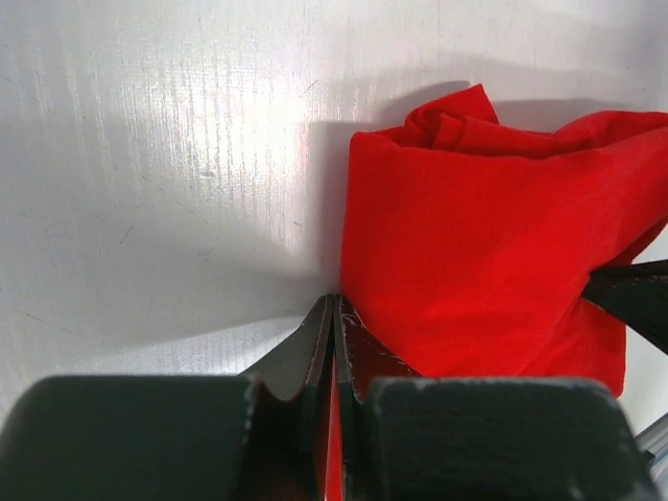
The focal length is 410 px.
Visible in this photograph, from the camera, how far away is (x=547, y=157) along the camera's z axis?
0.130 m

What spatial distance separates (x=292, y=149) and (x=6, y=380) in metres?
0.100

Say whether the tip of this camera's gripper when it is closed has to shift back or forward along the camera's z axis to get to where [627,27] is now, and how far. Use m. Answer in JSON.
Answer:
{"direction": "forward", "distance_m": 0.029}

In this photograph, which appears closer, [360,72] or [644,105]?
[360,72]

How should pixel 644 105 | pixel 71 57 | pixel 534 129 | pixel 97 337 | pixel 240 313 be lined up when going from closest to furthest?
pixel 71 57
pixel 97 337
pixel 240 313
pixel 534 129
pixel 644 105

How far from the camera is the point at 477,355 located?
0.475 feet

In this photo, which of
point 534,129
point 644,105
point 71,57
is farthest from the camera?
point 644,105

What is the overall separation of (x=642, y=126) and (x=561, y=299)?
7.6 cm

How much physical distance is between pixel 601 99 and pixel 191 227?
0.632 feet

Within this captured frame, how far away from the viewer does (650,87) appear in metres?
0.204

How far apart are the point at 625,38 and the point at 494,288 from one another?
14.2 centimetres

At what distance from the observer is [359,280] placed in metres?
0.132

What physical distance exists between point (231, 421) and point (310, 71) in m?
0.109

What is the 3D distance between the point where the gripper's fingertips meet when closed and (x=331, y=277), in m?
0.010

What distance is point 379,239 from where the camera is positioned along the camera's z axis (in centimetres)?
12.3

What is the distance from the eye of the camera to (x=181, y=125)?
106mm

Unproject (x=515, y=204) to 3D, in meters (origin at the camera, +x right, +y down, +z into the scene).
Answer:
(0.052, -0.016, 0.120)

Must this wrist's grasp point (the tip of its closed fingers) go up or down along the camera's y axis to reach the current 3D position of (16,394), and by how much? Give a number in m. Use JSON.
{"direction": "down", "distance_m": 0.020}

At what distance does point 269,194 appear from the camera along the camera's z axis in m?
0.126

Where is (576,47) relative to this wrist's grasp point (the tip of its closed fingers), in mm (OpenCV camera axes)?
(101, -104, 19)

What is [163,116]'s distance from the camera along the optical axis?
4.07 inches

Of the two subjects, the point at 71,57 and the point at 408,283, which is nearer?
the point at 71,57

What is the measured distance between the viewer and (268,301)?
14.1 centimetres

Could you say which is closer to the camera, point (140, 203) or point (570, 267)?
point (140, 203)

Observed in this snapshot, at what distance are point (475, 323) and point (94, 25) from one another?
13.4cm

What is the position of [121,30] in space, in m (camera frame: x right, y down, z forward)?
(-0.049, -0.052, 0.093)

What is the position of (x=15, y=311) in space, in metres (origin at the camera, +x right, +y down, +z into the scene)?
(-0.082, 0.014, 0.103)
